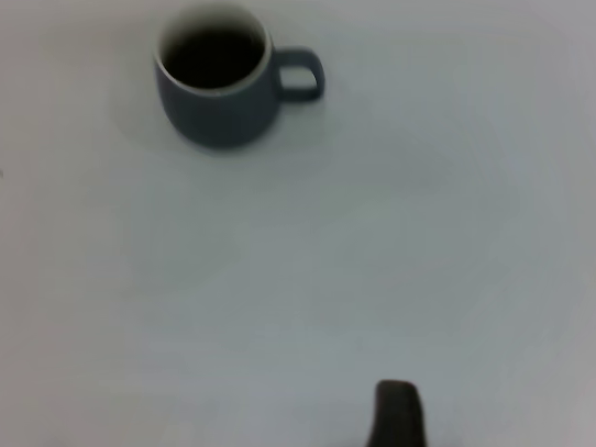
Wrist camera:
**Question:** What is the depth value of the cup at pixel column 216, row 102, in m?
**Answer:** 0.473 m.

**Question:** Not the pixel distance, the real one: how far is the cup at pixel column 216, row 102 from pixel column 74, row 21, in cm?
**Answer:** Around 18.9 cm, point to point.

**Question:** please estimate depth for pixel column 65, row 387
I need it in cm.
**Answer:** I'd say 47.1 cm.

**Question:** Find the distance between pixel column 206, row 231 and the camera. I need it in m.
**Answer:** Maybe 0.515 m.

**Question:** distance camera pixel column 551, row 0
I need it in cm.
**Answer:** 59.9 cm or so.

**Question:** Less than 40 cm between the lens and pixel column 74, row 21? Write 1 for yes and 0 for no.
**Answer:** 0

